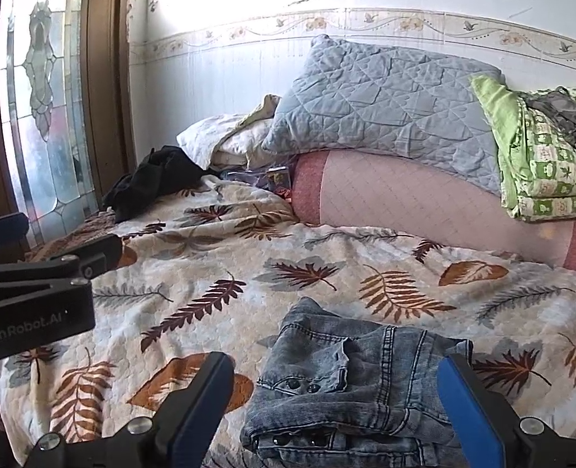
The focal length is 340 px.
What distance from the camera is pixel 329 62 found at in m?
0.856

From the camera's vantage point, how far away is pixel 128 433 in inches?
2.96

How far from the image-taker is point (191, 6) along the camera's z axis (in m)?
1.109

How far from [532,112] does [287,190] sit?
2.118 ft

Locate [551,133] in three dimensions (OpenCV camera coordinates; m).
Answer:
(0.533, -0.227, 0.534)

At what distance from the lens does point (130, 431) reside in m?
0.076

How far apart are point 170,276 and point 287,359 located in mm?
320

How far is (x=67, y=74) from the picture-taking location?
3.271 ft

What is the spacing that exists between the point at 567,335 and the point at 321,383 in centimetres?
41.1

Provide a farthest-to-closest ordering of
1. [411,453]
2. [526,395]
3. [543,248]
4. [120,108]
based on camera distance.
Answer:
[120,108] > [543,248] > [526,395] > [411,453]

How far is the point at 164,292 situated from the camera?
55.9cm

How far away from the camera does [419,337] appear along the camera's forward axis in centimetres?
37.0

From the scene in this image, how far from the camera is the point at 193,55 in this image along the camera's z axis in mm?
1188

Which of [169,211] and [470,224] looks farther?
[169,211]

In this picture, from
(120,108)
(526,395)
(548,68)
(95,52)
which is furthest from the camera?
(120,108)

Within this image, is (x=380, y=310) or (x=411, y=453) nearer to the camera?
(x=411, y=453)

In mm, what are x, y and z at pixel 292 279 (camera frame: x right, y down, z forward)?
(7, 80, 601)

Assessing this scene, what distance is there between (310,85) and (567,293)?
77.2 centimetres

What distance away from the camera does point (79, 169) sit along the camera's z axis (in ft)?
3.831

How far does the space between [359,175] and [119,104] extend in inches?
43.09

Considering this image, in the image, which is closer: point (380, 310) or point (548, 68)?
point (380, 310)

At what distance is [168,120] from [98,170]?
0.361 metres

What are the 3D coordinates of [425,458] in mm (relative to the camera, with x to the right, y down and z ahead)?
(119, 202, 242)
